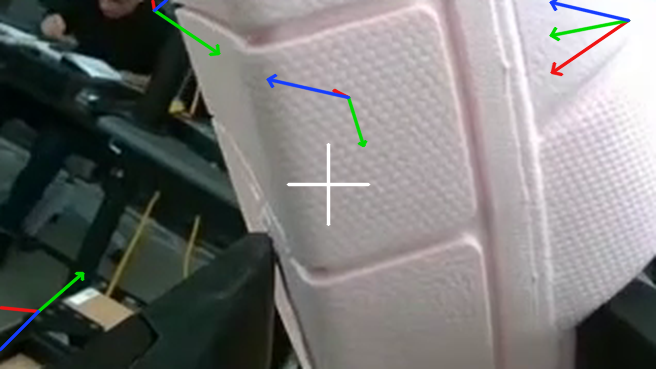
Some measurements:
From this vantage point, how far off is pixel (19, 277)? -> 2611 mm
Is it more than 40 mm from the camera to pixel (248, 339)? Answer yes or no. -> yes
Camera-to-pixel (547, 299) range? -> 80 mm
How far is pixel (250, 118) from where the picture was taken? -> 79 mm
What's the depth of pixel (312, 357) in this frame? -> 92 mm
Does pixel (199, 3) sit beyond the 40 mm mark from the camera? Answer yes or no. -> yes
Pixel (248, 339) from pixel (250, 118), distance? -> 30 mm
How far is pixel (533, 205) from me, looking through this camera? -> 80 mm
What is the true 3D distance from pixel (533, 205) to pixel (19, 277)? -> 2838 mm
